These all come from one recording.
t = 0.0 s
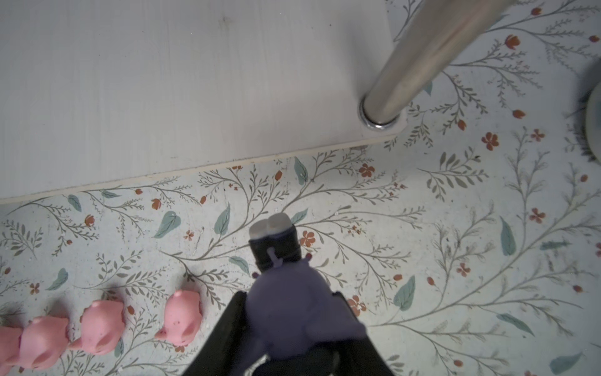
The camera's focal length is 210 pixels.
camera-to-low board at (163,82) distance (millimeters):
171
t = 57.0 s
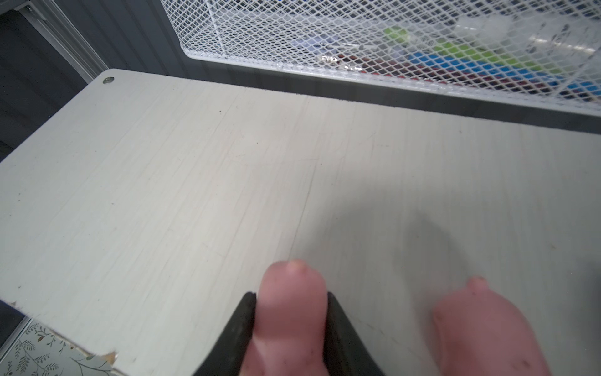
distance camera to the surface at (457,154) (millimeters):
139
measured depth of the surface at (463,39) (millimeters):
177
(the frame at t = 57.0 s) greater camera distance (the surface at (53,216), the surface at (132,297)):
surface at (53,216)
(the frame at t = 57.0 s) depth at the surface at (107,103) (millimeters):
208
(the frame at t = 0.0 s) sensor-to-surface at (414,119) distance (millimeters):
222
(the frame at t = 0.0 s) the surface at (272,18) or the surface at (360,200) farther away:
surface at (360,200)
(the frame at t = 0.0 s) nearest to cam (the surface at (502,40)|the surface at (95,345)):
surface at (95,345)
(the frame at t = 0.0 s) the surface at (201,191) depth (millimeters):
228
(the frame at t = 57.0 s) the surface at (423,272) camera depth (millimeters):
107
